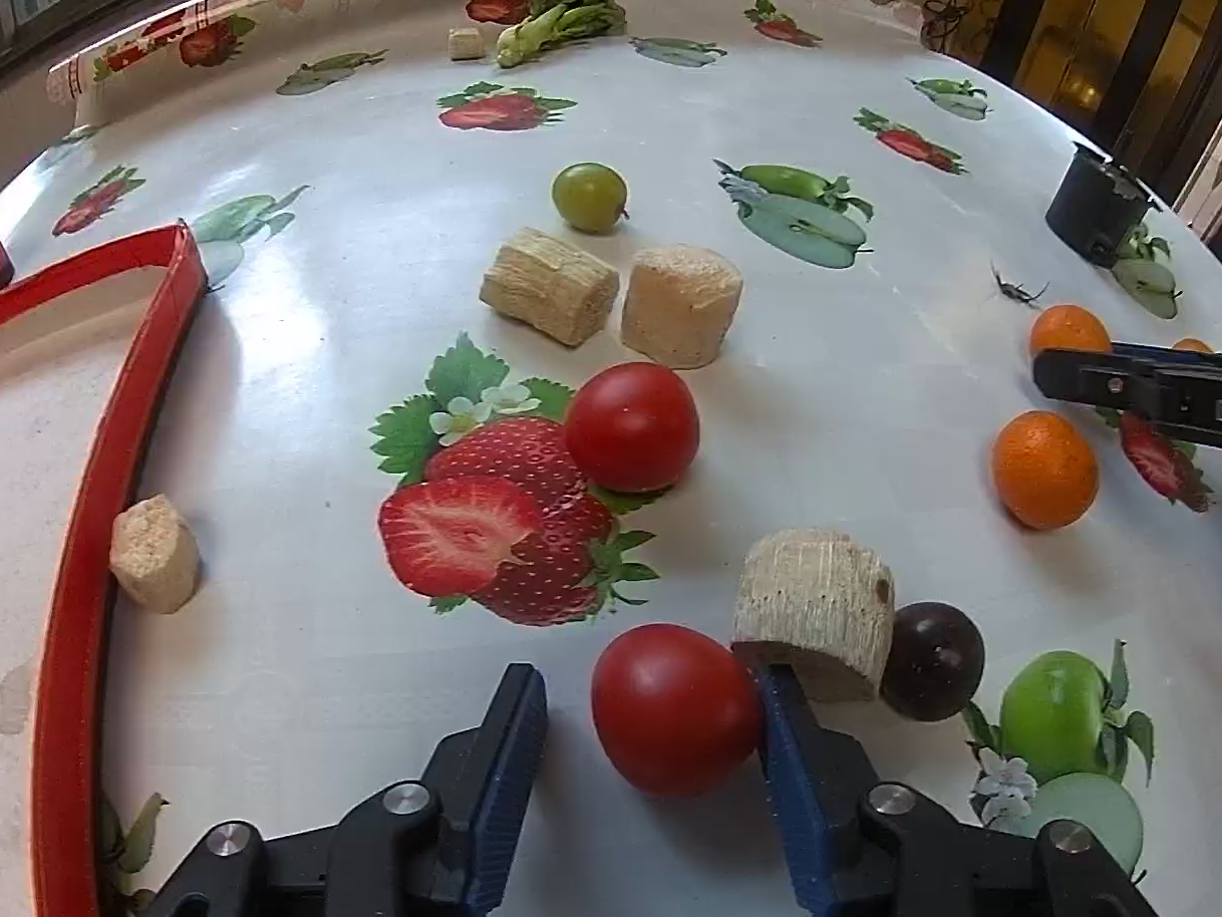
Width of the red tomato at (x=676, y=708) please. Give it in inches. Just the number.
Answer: 1.2
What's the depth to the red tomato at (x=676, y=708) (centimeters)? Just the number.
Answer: 10.1
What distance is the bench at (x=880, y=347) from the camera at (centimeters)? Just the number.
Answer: 20.1
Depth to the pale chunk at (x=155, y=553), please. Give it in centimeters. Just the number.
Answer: 11.3
